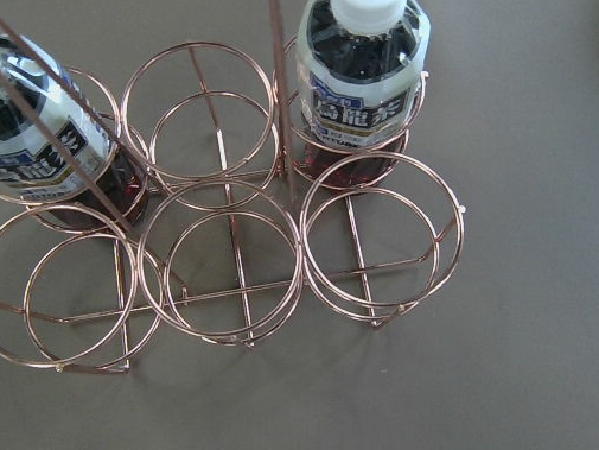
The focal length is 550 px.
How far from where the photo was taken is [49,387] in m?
0.38

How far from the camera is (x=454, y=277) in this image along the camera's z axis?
1.314ft

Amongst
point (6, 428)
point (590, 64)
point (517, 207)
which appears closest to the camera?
point (6, 428)

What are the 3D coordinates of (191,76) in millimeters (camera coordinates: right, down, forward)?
(-87, -120, 451)

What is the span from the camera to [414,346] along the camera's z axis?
0.39 meters

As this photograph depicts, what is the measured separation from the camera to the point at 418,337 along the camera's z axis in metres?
0.39

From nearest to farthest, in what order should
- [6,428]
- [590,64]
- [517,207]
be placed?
1. [6,428]
2. [517,207]
3. [590,64]

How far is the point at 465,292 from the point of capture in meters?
0.40

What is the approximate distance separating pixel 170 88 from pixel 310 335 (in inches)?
8.91

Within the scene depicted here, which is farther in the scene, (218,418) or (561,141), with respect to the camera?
(561,141)

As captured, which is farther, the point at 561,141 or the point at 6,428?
the point at 561,141

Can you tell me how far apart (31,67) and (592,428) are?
0.40m

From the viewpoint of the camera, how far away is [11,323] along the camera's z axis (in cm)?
39.3

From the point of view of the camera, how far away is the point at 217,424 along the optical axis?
0.37 meters

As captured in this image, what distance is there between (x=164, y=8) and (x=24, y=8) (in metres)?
0.12

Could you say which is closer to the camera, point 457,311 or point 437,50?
point 457,311

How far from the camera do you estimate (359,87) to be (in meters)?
0.25

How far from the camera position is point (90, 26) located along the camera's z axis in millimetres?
465

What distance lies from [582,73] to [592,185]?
0.320ft

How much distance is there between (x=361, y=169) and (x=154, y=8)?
244 mm

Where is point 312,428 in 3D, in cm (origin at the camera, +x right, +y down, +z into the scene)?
(0.9, 13.8, 37.1)

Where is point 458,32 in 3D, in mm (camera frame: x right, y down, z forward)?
(131, -159, 461)

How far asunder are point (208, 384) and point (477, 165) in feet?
0.85
